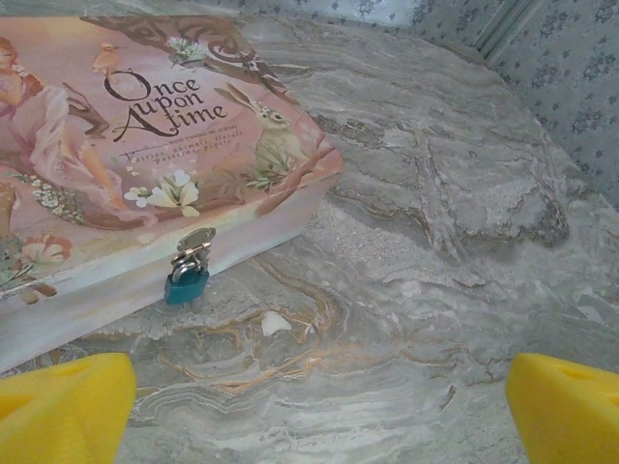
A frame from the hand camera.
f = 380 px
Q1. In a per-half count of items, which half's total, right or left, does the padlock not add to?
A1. right

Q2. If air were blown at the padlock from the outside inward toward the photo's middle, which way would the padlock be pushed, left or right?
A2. right

